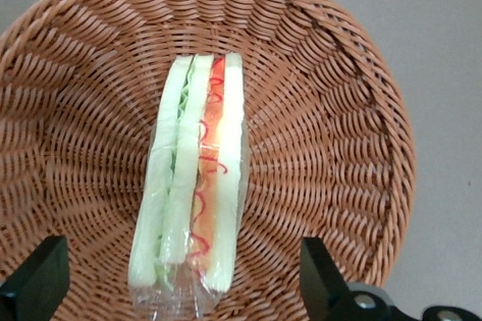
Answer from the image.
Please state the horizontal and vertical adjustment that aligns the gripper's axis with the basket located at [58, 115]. 10.2cm to the left, 3.2cm up
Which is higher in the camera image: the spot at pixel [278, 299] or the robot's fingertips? the robot's fingertips
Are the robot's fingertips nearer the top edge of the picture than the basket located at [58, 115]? no
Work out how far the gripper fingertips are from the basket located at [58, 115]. 17.0cm
